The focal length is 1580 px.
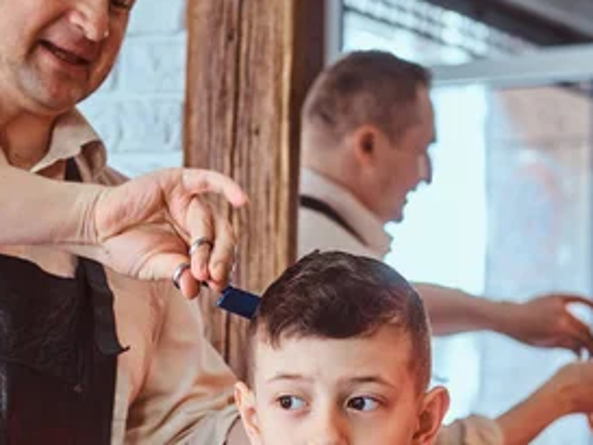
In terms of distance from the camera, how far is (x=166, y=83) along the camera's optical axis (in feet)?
7.55

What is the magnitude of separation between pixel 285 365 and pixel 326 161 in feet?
3.22

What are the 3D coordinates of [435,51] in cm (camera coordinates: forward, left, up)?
(276, -24, 30)

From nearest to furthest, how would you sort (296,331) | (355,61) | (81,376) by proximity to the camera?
(296,331) → (81,376) → (355,61)

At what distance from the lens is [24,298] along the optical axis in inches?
72.7

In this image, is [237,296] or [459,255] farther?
[459,255]

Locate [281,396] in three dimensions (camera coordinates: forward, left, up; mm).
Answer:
(1521, 15, -168)

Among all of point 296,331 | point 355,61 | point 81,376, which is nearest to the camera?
point 296,331

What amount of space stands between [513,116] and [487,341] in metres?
0.49

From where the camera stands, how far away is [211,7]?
2.30 meters

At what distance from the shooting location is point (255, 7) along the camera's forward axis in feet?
7.57

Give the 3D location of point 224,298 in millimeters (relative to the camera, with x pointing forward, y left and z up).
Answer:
(1545, 70, -75)

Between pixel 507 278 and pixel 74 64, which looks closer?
pixel 74 64

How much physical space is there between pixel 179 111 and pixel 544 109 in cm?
91

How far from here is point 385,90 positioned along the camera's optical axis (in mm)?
2643

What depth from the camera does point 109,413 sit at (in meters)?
1.96

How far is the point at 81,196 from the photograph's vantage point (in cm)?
161

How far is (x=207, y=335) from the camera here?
228cm

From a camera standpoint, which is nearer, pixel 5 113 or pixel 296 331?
pixel 296 331

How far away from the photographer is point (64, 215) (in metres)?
1.61

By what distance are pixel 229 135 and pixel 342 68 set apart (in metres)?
0.34

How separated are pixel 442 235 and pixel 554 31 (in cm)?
54

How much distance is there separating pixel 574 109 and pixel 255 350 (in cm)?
156
